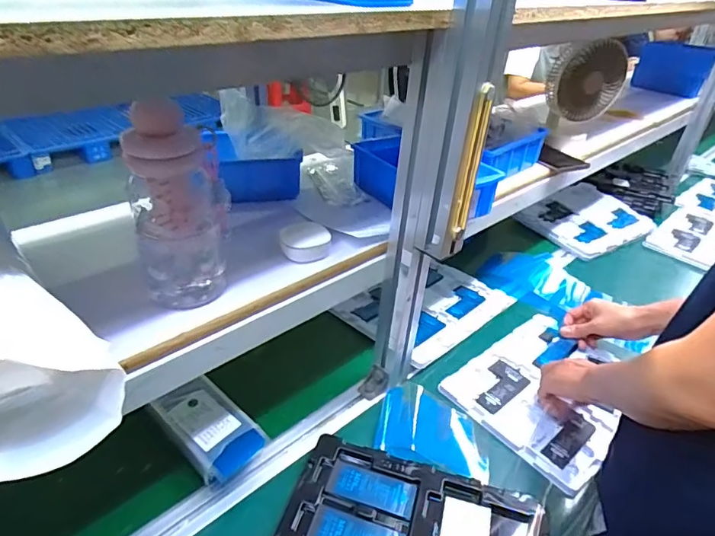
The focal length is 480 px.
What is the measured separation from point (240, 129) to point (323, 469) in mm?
501

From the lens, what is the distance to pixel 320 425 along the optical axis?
65.0 centimetres

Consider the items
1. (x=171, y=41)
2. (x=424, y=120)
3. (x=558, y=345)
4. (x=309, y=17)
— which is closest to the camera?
(x=171, y=41)

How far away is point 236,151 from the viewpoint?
2.346 feet

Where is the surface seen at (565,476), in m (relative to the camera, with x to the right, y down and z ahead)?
(0.263, 0.265, 0.603)

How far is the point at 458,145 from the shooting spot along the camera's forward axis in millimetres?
475

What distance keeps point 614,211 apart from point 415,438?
93.7 cm

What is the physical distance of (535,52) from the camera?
2.280 m

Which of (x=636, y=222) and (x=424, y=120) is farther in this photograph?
(x=636, y=222)

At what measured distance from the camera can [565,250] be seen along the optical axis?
3.543ft

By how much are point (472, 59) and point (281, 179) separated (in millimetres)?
327

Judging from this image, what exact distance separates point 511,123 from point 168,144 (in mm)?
601

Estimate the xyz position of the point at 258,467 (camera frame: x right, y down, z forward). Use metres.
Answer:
(-0.120, 0.242, 0.580)

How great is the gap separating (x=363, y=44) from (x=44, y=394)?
716 mm

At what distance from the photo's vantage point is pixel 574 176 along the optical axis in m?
0.976

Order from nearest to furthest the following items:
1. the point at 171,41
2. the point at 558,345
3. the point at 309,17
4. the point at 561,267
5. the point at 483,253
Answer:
the point at 171,41
the point at 309,17
the point at 558,345
the point at 561,267
the point at 483,253

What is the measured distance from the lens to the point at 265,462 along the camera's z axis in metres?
0.587

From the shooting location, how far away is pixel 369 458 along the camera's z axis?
58.4 centimetres

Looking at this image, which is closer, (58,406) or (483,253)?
(58,406)

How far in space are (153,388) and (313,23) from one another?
33.4 cm

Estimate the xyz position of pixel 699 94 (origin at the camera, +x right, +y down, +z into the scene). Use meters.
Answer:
(0.974, -0.496, 1.358)

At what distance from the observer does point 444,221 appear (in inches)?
20.34
